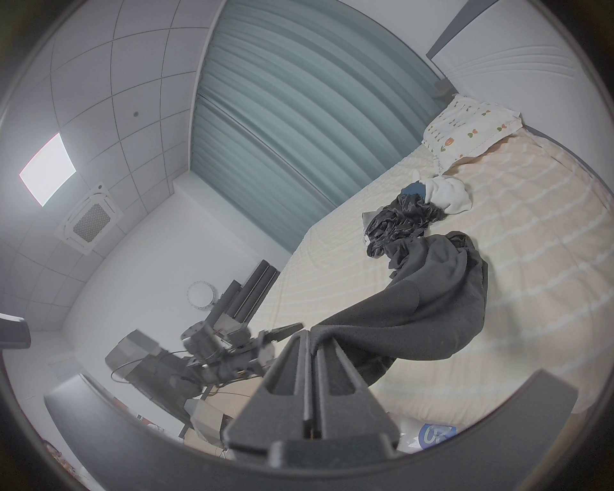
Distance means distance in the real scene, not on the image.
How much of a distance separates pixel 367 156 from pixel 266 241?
2.394 metres

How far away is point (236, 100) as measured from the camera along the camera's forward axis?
1.492m

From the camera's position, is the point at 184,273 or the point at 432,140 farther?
the point at 184,273

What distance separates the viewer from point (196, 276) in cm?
271.0

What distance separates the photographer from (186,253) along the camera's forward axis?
2.733m

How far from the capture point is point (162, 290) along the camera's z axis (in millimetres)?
2333

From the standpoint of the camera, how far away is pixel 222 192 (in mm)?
2949

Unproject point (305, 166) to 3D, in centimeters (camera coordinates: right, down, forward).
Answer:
(-0.6, -95.3, 186.2)

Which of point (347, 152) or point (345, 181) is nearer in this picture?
point (347, 152)

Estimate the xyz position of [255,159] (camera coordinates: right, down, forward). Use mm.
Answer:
(-701, -1191, 2067)

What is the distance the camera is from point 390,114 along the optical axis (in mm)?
1111

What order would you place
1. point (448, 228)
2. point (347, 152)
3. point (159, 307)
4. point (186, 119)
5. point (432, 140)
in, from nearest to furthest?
point (448, 228) → point (432, 140) → point (347, 152) → point (186, 119) → point (159, 307)

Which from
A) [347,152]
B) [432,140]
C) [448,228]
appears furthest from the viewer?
[347,152]

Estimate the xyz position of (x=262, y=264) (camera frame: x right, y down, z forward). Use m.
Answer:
(-0.834, 0.343, 3.076)

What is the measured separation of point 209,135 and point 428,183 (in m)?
2.883

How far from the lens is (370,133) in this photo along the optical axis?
130.9cm

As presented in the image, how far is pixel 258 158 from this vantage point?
2039mm

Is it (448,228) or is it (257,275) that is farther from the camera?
(257,275)

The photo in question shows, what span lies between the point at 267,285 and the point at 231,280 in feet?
2.377

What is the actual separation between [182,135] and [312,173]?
2268 mm

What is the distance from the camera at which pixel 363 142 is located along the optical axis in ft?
4.589

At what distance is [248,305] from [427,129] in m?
3.163

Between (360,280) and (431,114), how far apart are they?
152.8 centimetres
